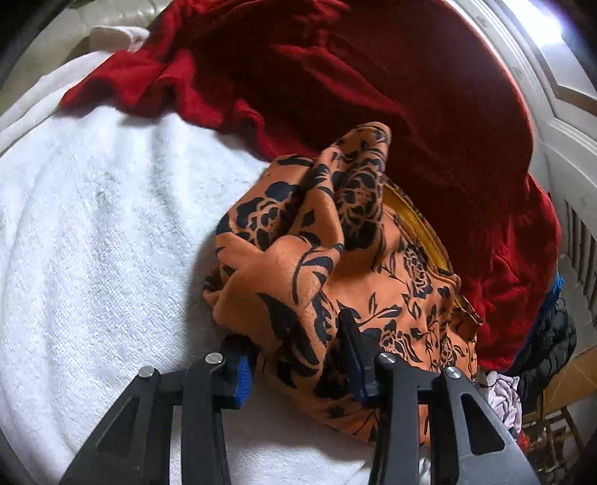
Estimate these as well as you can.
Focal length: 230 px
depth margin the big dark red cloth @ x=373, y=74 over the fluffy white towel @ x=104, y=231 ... 0.132 meters
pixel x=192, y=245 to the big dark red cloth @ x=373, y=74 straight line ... 0.300 meters
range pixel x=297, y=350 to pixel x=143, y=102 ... 0.200 meters
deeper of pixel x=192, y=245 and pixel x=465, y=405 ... Pixel x=192, y=245
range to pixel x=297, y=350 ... 0.091 meters
